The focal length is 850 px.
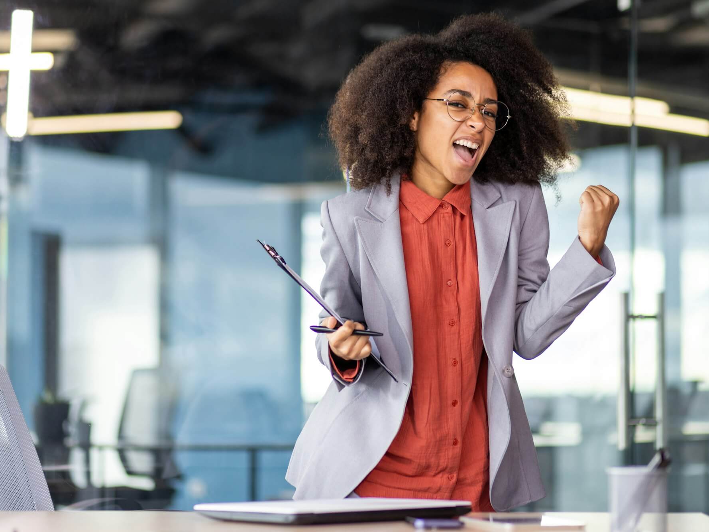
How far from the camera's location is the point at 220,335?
4.32 meters

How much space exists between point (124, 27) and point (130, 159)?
2.11 feet

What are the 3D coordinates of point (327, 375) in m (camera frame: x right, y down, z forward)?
(-0.14, 0.58, 4.48)

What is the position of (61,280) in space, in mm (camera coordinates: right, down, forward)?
(-1404, 70, 4079)

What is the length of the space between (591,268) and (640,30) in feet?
9.50

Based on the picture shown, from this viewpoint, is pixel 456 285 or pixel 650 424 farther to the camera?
pixel 650 424

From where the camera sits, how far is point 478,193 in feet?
5.83

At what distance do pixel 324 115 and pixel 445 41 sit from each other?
2.72m

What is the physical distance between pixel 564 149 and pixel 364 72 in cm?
50

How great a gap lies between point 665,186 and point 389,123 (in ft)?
8.19

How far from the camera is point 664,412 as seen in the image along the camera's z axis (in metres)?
3.40

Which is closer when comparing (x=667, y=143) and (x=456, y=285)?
(x=456, y=285)

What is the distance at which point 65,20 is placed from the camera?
13.3 ft

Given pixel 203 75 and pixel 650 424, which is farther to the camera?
pixel 203 75

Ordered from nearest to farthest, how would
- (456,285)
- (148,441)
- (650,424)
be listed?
(456,285)
(650,424)
(148,441)

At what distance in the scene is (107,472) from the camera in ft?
13.2

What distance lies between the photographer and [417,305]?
1.66 m

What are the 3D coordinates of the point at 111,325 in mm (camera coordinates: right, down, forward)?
(-1182, 288, 4137)

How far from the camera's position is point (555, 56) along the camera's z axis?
4442 millimetres

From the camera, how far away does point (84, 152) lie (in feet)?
13.5

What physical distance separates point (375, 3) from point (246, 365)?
6.89ft

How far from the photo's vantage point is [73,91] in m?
4.06

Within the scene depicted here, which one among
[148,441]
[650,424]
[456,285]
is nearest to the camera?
[456,285]
